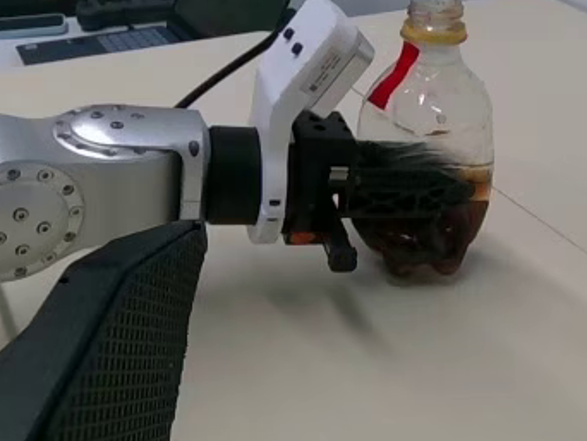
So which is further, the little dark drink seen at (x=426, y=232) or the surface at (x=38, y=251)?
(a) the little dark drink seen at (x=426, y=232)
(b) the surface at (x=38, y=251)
a
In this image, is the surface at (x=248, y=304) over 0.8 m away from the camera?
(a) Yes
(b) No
b
